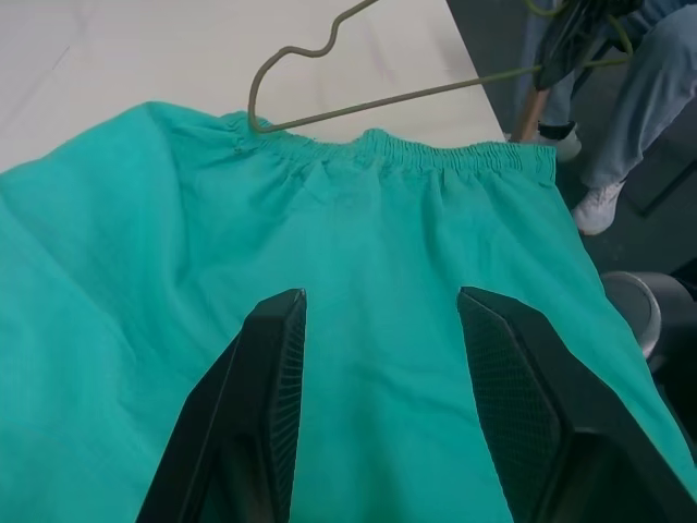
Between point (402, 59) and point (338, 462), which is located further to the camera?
point (402, 59)

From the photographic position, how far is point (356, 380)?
0.615ft

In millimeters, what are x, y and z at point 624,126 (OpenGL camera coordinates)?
(670, 335, -1032)

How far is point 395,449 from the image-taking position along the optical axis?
175mm

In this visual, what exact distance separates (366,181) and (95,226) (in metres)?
0.148

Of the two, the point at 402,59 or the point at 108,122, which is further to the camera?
the point at 402,59

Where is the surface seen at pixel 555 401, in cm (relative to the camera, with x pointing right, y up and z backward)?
(3.0, -2.0, -6.2)

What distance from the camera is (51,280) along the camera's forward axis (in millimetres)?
205

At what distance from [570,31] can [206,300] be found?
28.6cm

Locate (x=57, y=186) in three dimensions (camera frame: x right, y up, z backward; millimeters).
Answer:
(-161, 43, -234)

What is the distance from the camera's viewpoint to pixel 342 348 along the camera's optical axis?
0.195 meters

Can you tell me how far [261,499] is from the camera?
0.066m

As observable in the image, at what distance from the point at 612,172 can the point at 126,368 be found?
4.094 ft

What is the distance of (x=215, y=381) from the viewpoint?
69 millimetres

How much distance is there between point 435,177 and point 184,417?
0.221 metres

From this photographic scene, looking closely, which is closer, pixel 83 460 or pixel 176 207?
pixel 83 460

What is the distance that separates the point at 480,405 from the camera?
0.304 feet

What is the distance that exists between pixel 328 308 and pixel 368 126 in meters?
0.176

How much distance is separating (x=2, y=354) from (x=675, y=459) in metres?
0.294

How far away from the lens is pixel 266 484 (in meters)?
0.065

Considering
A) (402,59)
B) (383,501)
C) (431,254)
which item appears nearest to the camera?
(383,501)

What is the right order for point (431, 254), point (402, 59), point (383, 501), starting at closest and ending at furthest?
point (383, 501), point (431, 254), point (402, 59)

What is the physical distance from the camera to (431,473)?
0.171m
